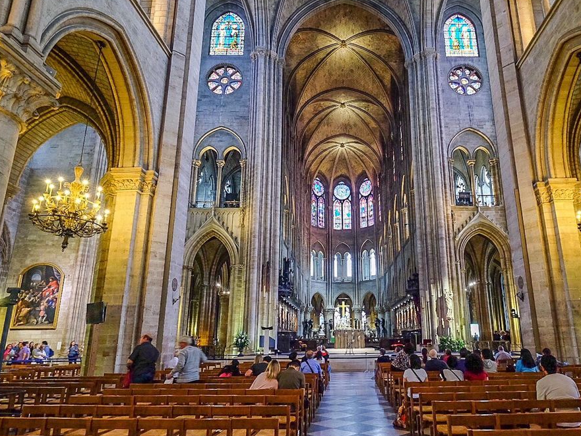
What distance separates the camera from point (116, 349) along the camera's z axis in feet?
27.4

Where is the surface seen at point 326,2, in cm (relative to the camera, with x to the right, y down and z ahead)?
(234, -1311, 2486)

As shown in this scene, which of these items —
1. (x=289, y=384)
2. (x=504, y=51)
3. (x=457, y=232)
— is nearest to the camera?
(x=289, y=384)

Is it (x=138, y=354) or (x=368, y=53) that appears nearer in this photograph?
(x=138, y=354)

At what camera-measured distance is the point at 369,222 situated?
1720 inches

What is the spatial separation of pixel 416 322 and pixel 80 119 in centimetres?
1798

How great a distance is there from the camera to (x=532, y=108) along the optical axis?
9.00 metres

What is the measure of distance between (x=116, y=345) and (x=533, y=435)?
794 centimetres

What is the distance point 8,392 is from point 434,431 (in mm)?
5057

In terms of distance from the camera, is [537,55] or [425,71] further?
[425,71]

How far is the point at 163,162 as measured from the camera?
392 inches

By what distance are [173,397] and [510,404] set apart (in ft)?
10.9

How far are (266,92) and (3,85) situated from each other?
683 inches

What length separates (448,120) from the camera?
67.8ft

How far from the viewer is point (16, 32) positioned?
5.61 m

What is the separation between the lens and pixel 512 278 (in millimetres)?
18914

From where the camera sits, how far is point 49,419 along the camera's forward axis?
306 centimetres

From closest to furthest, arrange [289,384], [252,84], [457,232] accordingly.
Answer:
[289,384], [457,232], [252,84]

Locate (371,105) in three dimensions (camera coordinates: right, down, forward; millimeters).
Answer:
(7126, -9643, 34420)

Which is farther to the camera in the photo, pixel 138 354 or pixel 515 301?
pixel 515 301

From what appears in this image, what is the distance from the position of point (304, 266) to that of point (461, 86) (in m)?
20.6

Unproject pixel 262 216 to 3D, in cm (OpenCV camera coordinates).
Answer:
(-129, -4, 2023)

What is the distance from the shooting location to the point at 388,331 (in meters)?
33.7
